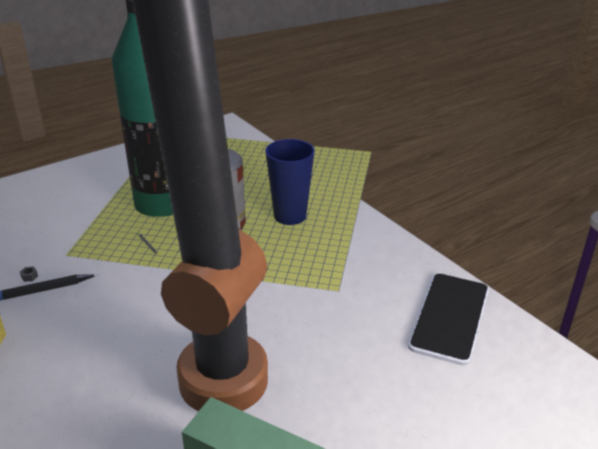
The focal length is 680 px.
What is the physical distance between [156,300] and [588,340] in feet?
5.400

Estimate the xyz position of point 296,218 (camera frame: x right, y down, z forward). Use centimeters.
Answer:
(-0.3, -0.8, 99.9)

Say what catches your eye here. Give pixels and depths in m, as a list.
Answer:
- marker (39, 287): 0.868 m
- phone (449, 319): 0.825 m

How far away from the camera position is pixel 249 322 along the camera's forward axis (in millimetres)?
830

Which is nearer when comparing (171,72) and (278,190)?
(171,72)

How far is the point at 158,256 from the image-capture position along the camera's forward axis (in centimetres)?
94.0

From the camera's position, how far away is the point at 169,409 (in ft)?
2.358

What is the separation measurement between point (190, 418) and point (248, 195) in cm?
44.1

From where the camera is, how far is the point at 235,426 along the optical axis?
620mm

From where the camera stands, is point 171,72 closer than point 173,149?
Yes

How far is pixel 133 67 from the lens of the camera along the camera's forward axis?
0.890 m

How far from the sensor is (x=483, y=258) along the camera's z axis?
2.429 meters

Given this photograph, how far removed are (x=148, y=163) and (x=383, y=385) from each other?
0.462 m

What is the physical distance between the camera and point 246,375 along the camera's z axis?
2.336ft

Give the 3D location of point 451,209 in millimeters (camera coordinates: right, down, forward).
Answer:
(604, -58, 2694)

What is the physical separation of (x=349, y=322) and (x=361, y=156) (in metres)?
0.426

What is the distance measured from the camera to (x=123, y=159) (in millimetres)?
1167
